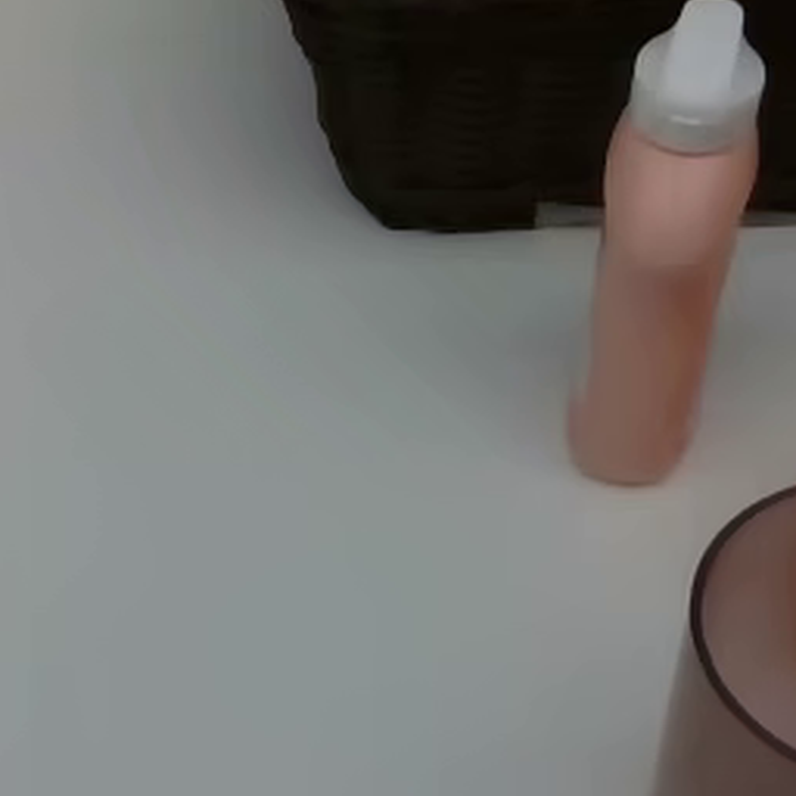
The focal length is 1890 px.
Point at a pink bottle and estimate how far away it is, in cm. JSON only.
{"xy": [685, 144], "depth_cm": 41.1}
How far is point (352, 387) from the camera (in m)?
0.51
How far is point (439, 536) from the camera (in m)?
0.48
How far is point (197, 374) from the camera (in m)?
0.51
